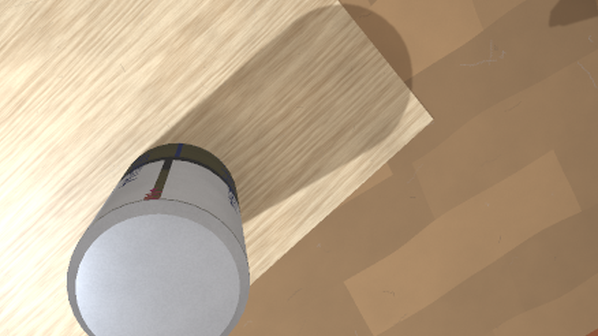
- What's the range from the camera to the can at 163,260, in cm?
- Estimated at 19.3 cm.
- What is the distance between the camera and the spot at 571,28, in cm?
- I'd say 32.6 cm.
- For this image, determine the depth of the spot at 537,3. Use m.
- About 0.320 m.
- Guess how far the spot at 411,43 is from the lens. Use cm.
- I'd say 31.4 cm.
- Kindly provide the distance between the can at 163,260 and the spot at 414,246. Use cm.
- 19.4 cm
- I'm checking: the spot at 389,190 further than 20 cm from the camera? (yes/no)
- yes
